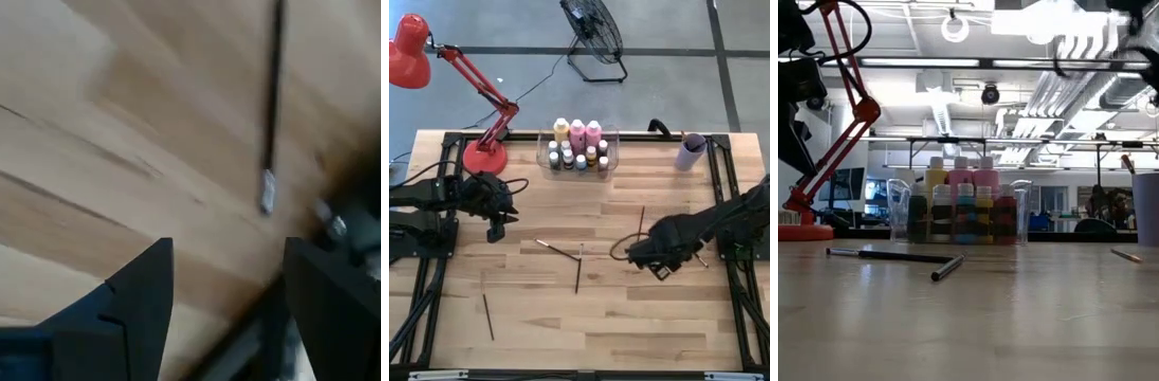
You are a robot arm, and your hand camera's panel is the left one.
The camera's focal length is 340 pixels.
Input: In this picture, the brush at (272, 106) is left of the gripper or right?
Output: I'd say right.
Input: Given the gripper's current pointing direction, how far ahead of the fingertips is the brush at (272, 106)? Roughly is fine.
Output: Around 5 in forward.
